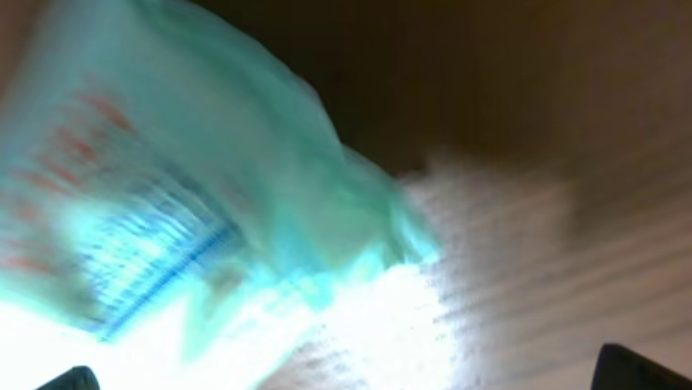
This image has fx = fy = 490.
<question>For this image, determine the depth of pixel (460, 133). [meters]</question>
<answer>about 0.108 meters</answer>
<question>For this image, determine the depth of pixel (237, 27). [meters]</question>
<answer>about 0.101 meters</answer>
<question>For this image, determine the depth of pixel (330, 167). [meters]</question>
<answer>about 0.107 meters</answer>
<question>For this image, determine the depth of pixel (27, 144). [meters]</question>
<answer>about 0.108 meters</answer>
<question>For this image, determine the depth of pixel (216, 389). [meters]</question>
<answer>about 0.132 meters</answer>
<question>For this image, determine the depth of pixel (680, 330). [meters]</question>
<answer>about 0.125 meters</answer>
